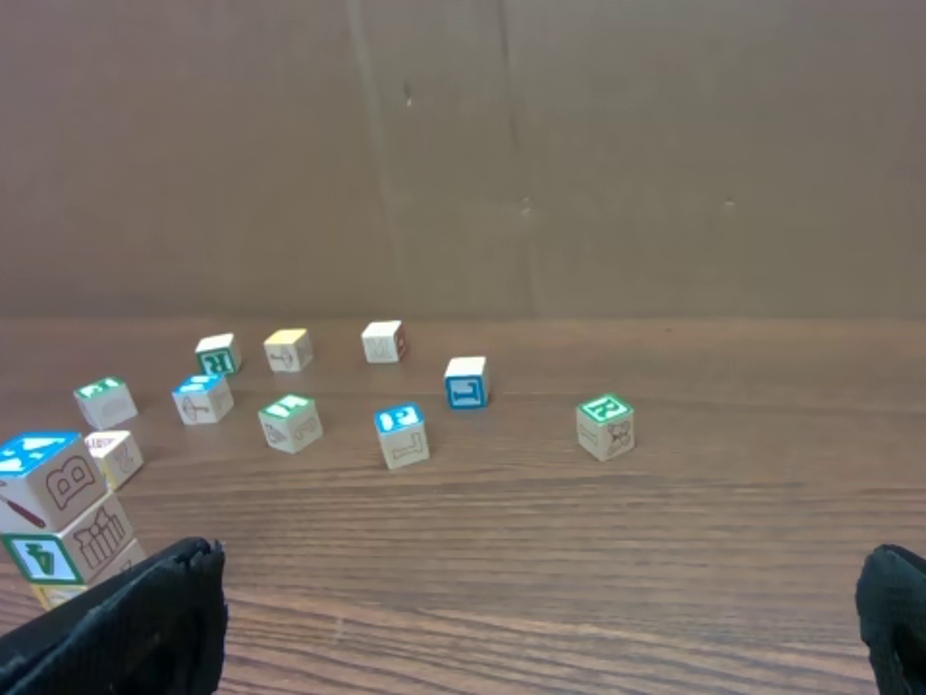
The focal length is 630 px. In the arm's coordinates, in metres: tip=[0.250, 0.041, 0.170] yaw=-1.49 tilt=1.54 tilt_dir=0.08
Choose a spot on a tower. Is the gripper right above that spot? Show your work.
Tower: at (43, 516)
Spot straight below the gripper: below the picture
Gap right in the picture ≈ -0.233 m
Gap up in the picture ≈ 0.135 m
Picture right, in the arm's axes = (cos(yaw), sin(yaw)) = (cos(-1.49), sin(-1.49)) = (0.081, -0.997)
Picture up, in the arm's axes = (-sin(yaw), cos(yaw)) = (0.997, 0.081)
Move = gap right · picture right + gap up · picture up = -0.233 · (0.081, -0.997) + 0.135 · (0.997, 0.081) = (0.116, 0.243) m
Target = tip + move = (0.250, 0.041) + (0.116, 0.243) = (0.366, 0.284) m
Distance to move = √(0.116² + 0.243²) = 0.269 m
Lined up (within 0.02 m)? 0.269 ≥ 0.02, so no
